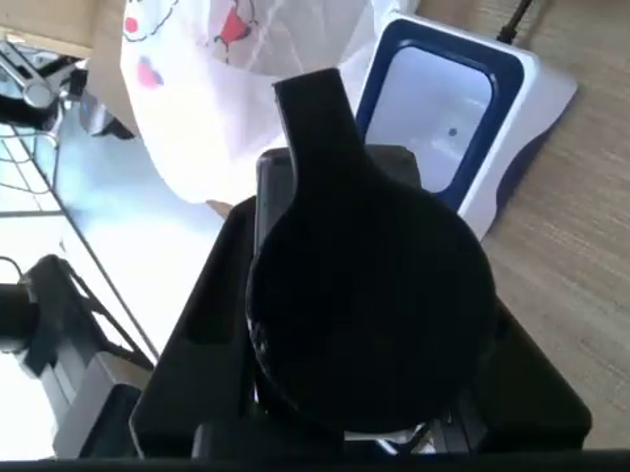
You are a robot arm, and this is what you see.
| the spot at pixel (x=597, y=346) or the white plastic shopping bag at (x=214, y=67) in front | the spot at pixel (x=597, y=346) |
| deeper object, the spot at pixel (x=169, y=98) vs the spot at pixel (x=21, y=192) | the spot at pixel (x=21, y=192) |
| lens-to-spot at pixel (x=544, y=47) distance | 24.5 cm |
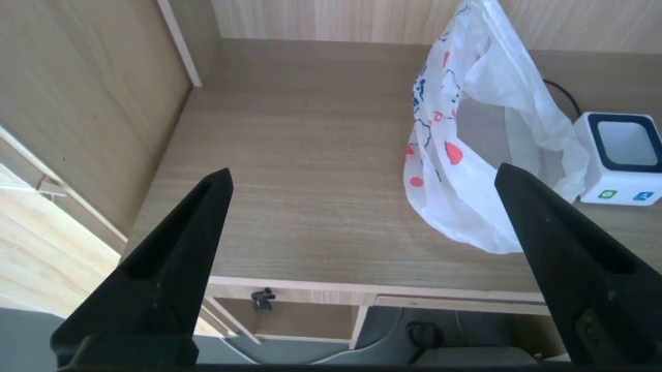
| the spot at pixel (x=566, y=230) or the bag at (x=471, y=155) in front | the spot at pixel (x=566, y=230) |
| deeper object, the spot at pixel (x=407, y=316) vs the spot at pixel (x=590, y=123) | the spot at pixel (x=407, y=316) |
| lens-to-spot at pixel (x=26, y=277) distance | 59.7 cm |
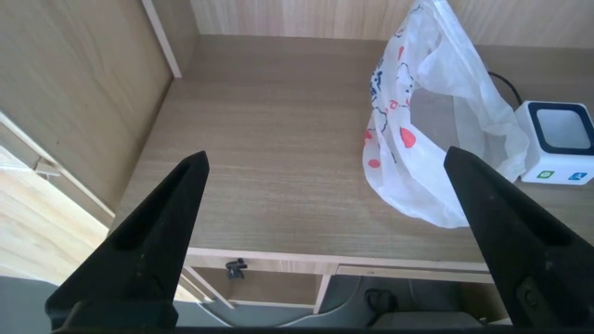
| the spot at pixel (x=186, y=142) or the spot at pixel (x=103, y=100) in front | the spot at pixel (x=103, y=100) |
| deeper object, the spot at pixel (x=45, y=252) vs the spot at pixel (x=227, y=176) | the spot at pixel (x=45, y=252) |
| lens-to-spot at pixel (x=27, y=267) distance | 73.9 cm |
